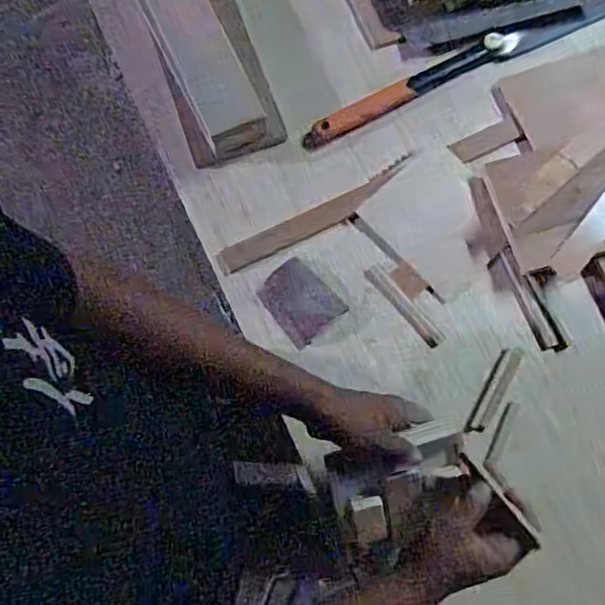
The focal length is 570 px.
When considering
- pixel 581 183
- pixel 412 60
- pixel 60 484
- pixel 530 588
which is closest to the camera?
pixel 60 484

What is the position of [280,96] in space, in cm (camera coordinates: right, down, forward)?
(-3.4, -32.5, 89.2)

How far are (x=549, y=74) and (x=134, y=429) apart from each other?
741 millimetres

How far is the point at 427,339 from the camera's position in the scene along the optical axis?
0.741 m

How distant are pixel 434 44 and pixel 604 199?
336 mm

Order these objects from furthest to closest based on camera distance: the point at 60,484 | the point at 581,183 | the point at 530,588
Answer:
the point at 581,183, the point at 530,588, the point at 60,484

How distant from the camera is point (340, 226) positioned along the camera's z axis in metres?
0.762

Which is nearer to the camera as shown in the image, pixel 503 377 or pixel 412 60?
pixel 503 377

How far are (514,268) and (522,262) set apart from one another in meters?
0.012

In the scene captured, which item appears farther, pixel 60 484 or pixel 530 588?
pixel 530 588

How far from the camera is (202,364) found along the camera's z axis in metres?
0.523

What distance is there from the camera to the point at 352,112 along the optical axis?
0.804m

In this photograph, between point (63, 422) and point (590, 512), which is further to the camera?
point (590, 512)

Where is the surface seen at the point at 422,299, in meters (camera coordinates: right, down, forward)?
(0.159, -0.004, 0.751)

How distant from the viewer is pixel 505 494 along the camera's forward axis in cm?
54.1

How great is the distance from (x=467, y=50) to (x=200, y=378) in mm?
632

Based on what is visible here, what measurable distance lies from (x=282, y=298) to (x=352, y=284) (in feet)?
0.312

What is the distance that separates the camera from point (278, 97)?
2.911ft

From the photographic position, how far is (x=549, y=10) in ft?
2.769

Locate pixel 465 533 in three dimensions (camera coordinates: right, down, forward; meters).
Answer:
(0.153, 0.217, 0.534)

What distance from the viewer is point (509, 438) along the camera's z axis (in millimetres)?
704

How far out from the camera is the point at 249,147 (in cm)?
78.2

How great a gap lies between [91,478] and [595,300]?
2.075 ft
